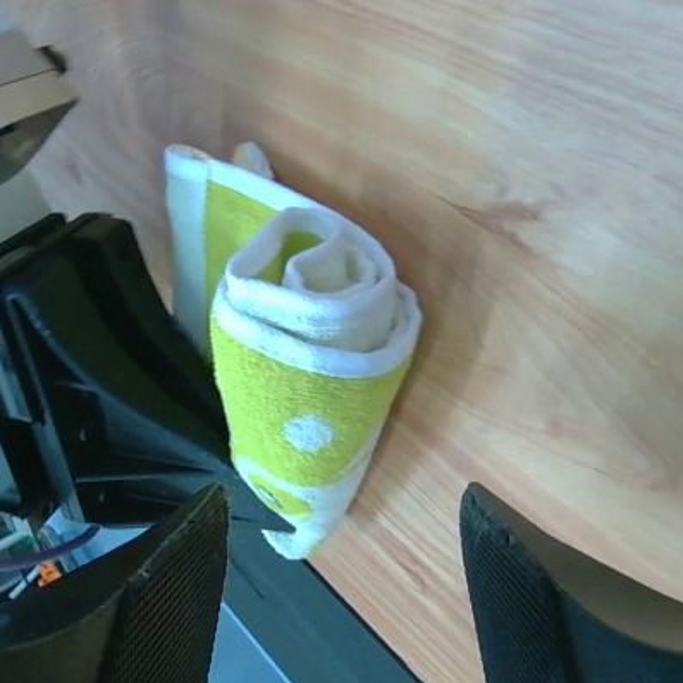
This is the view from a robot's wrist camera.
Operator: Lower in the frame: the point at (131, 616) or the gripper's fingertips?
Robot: the point at (131, 616)
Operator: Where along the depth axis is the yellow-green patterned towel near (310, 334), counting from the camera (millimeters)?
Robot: 159 mm
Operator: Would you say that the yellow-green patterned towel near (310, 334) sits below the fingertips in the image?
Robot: no
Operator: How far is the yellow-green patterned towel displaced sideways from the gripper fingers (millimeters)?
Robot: 8 mm left
